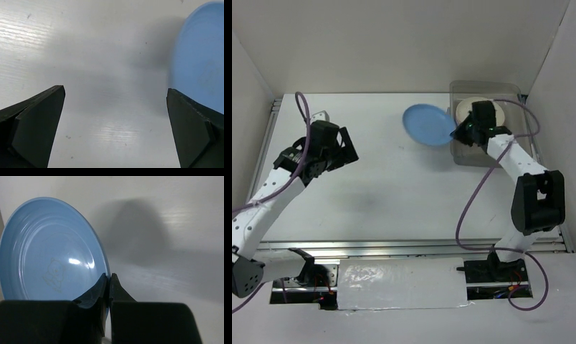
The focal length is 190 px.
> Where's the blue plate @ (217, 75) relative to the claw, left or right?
The blue plate @ (217, 75)? right.
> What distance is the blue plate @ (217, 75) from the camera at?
The camera is 27.8 centimeters from the blue plate @ (217, 75).
